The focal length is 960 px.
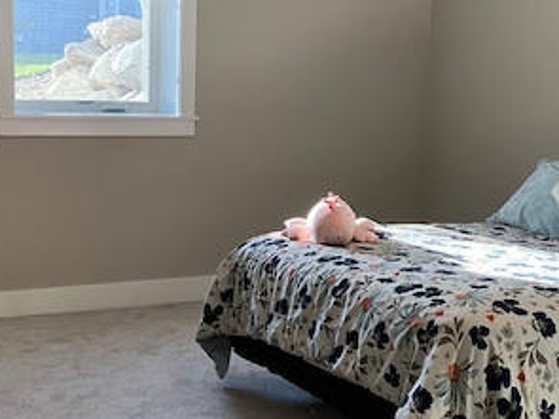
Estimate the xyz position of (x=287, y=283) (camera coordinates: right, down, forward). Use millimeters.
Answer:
(27, 251, 3272)

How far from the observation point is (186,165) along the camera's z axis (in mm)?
5003

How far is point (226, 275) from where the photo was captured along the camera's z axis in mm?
3641

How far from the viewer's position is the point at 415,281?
2898mm

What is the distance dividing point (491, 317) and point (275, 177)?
283 cm

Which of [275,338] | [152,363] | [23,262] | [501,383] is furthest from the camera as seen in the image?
[23,262]

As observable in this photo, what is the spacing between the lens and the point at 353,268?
10.2 feet

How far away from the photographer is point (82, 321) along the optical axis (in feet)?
15.1

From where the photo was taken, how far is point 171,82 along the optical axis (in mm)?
4968

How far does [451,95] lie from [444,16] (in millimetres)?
467

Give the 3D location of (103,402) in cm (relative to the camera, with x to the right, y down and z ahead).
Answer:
(-63, 69, 348)

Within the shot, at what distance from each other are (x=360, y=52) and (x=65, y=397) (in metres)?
2.72

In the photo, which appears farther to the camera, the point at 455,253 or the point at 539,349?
the point at 455,253

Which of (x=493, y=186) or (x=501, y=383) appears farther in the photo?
(x=493, y=186)

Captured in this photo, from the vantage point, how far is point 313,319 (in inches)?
122

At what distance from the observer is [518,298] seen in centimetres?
263

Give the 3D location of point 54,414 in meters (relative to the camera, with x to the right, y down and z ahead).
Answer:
(-0.78, 0.71, 3.36)

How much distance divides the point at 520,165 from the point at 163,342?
208cm

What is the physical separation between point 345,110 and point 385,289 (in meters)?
2.63

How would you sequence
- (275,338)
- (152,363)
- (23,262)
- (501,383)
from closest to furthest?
(501,383) < (275,338) < (152,363) < (23,262)

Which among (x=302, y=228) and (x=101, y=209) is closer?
(x=302, y=228)

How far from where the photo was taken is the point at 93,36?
4.78 m

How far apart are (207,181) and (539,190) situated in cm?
179
